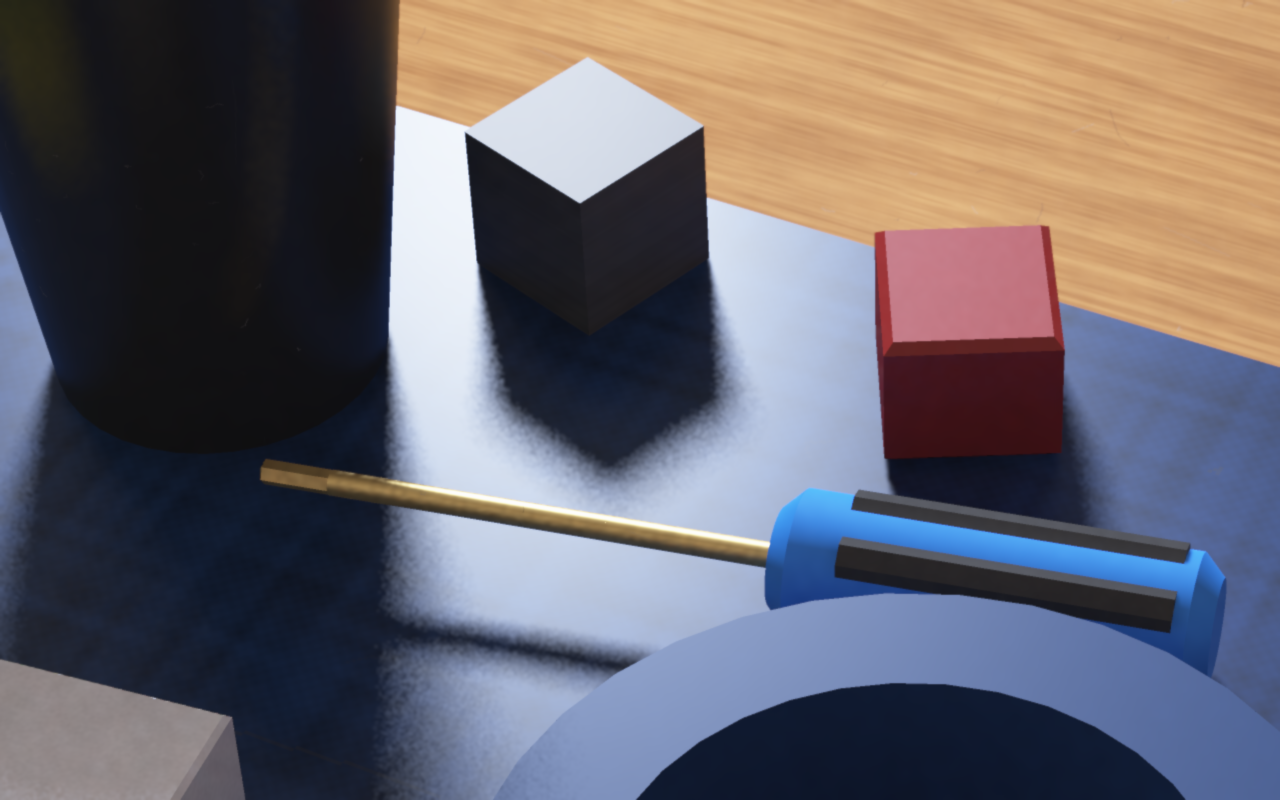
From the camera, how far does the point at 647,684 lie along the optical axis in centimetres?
49.6

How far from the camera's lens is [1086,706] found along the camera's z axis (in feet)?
1.605

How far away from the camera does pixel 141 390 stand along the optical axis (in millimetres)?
560

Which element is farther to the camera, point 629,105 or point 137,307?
point 629,105

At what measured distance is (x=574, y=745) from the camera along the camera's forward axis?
1.602 ft

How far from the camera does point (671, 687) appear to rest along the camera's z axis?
0.495 metres

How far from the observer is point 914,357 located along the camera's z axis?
0.547 m

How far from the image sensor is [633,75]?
1.709 m

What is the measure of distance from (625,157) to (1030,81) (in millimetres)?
1134

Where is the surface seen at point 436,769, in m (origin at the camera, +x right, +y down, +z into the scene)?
(-0.027, 0.049, 0.519)

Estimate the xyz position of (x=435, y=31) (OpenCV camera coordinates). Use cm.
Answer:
(-9.0, -16.3, 174.0)

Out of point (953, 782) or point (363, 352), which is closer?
point (953, 782)

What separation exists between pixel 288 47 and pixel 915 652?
4.51 inches

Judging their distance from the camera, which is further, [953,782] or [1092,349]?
[1092,349]

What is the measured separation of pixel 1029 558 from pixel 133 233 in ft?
0.423

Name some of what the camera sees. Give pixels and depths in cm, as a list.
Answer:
- cube (588, 194): 57.0 cm
- screwdriver (888, 554): 51.7 cm

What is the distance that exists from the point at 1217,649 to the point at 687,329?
0.103 metres

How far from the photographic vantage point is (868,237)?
1.618m
